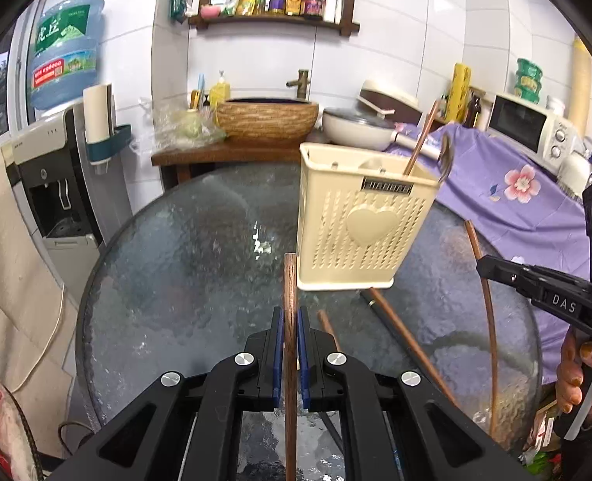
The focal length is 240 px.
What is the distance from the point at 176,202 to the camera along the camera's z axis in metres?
0.429

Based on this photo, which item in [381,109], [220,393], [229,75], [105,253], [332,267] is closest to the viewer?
[220,393]

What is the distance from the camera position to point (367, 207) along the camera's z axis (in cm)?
21.7

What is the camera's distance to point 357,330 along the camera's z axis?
24.7 centimetres

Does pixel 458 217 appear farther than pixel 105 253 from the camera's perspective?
Yes

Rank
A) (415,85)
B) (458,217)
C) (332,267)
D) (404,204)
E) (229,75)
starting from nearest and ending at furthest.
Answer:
1. (404,204)
2. (332,267)
3. (458,217)
4. (229,75)
5. (415,85)

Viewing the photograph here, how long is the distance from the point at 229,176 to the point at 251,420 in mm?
502

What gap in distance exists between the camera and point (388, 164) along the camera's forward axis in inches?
10.27

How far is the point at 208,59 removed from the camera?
2.732 feet

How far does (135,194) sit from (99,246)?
0.286m

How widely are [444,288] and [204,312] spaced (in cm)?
33.6

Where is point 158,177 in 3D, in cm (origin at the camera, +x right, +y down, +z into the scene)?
(-51.5, -24.4, 77.6)

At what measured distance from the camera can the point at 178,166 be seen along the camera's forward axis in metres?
0.730

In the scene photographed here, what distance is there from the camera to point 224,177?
536 millimetres

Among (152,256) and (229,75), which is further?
(229,75)

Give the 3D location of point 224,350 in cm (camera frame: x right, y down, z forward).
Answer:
(-7.2, 10.9, 21.4)

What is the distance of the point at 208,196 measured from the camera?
45.7 centimetres

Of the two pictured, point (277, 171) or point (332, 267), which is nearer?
point (332, 267)

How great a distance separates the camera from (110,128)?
47.1 centimetres

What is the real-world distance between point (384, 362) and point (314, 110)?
806mm

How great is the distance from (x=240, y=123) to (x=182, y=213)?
0.458 metres

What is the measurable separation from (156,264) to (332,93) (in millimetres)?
1117

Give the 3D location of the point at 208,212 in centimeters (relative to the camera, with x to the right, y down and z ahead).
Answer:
(-15.7, -5.1, 40.8)
